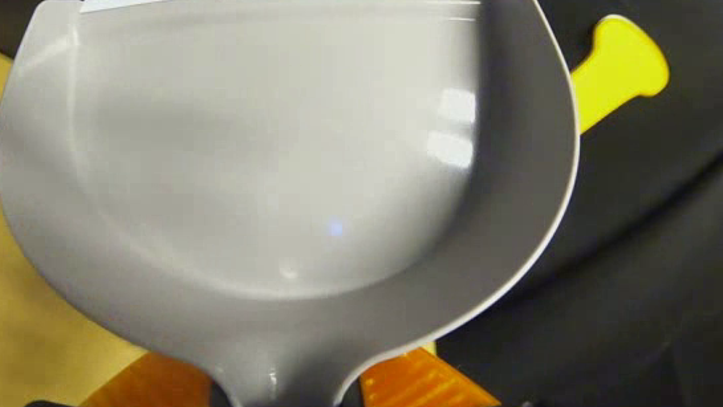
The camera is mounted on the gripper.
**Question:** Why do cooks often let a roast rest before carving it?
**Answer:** Resting helps the meat hold on to its juices when it is cut.

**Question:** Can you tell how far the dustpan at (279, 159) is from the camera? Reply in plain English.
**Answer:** About 15 centimeters from the camera.

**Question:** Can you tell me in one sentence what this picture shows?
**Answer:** A grey dustpan fills most of the view, with orange gripper fingers at the bottom edge, a yellow handle-like object at the upper right, and black and tan surfaces behind.

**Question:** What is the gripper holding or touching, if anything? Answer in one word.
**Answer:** Dustpan

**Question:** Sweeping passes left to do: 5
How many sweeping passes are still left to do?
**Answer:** There are 5 sweeping passes left to do.

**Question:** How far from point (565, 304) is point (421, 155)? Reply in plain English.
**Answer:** Close to 98 centimeters.

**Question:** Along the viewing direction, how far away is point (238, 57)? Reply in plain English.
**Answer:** That's 14 centimeters.

